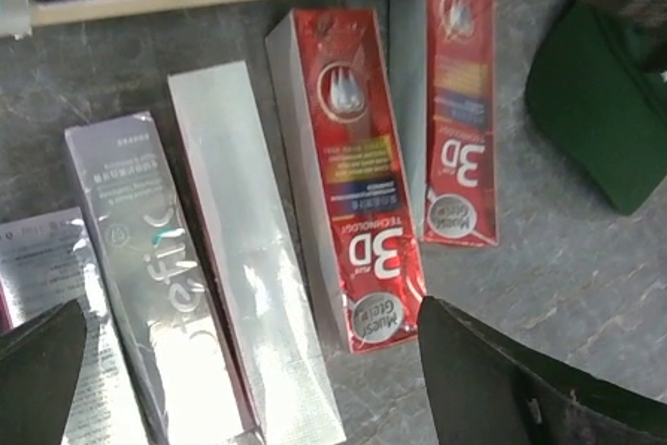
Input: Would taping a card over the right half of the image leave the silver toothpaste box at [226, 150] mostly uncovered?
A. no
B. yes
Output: B
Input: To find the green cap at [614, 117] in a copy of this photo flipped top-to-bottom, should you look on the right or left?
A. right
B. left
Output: A
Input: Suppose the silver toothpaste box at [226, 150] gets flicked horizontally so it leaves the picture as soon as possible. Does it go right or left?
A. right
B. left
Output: B
